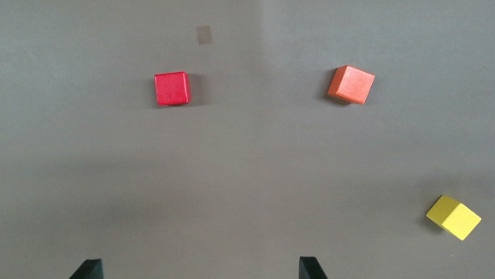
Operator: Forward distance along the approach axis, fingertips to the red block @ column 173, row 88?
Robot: 0.373 m
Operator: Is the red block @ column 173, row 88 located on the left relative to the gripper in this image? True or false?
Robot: True
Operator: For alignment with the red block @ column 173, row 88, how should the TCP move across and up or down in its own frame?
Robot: 0.071 m to the left, 0.110 m up
